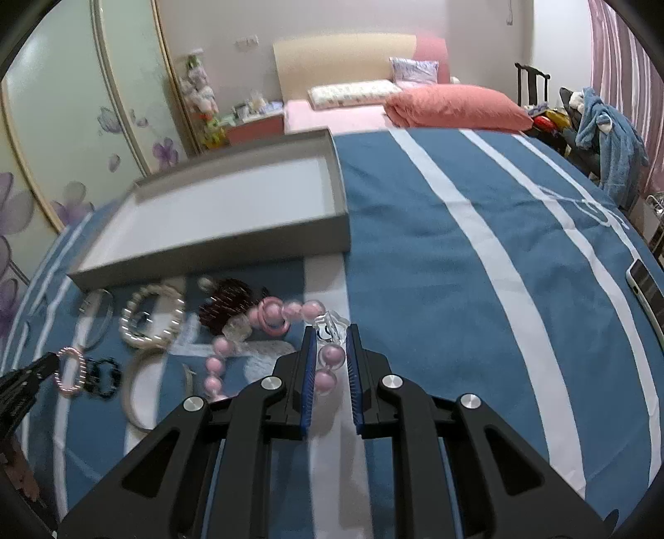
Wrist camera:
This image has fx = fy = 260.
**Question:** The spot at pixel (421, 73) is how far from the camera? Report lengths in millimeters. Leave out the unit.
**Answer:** 1535

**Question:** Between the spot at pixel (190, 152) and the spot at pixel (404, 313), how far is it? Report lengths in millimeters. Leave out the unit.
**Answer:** 2349

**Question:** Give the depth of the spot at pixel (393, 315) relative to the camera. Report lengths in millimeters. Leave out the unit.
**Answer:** 150

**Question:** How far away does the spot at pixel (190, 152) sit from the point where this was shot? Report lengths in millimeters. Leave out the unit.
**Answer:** 1824

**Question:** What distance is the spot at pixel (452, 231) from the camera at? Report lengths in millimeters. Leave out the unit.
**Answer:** 192

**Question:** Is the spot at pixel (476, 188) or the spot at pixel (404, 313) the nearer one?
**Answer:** spot at pixel (404, 313)

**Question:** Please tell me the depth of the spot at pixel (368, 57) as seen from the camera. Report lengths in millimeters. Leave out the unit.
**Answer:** 1520

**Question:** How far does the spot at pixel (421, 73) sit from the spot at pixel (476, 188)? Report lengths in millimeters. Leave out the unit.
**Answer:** 2078

